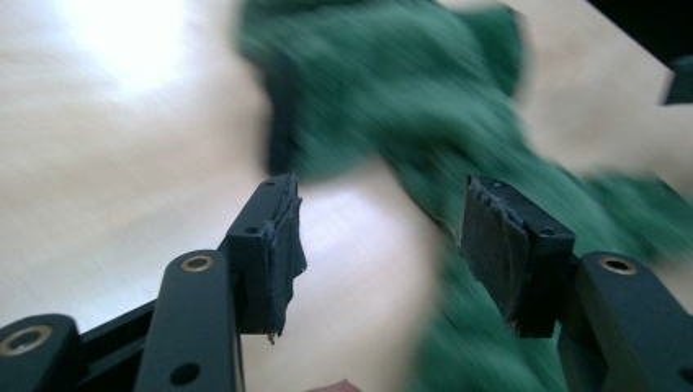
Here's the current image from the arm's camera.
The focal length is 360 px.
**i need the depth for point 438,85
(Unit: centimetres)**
19.2 centimetres

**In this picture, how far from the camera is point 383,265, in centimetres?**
15.3 centimetres

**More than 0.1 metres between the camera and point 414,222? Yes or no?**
Yes

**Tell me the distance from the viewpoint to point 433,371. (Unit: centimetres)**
13.5 centimetres

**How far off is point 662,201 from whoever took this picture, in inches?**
8.6 inches

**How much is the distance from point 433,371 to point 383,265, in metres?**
0.045 metres

